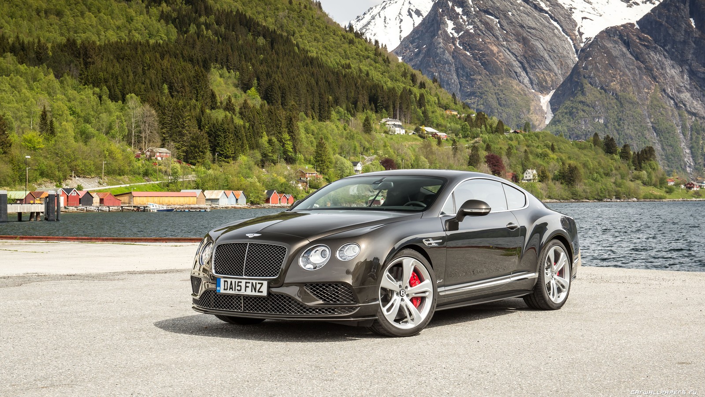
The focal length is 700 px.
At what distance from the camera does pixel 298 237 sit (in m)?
6.29

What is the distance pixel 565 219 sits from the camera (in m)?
8.92

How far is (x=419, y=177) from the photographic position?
7664 mm

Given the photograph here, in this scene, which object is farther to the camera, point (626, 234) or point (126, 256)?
point (626, 234)

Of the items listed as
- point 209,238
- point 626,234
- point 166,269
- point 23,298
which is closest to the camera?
point 209,238

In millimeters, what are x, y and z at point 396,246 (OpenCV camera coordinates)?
(404, 444, 6410)

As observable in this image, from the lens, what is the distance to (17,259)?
649 inches

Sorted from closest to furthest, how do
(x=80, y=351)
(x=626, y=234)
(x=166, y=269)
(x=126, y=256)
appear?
1. (x=80, y=351)
2. (x=166, y=269)
3. (x=126, y=256)
4. (x=626, y=234)

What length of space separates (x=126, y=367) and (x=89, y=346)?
3.37 feet

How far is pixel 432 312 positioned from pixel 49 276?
26.2 ft

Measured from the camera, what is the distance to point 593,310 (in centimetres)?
840

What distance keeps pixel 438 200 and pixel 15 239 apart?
2283cm

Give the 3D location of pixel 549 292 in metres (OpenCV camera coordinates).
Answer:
(2.38, 1.13, 8.42)

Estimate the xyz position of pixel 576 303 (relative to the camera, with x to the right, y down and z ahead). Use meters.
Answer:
(2.92, 1.37, 9.09)

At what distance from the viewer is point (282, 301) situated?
6215mm

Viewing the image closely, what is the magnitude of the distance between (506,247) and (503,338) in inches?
59.6

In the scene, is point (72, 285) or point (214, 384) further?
point (72, 285)

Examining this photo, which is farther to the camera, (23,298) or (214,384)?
(23,298)

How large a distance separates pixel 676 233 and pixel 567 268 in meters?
59.1

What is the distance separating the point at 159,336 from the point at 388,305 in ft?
7.03

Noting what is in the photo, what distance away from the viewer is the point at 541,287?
8219mm

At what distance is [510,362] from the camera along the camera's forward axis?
213 inches

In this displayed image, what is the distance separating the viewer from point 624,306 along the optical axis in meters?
8.79
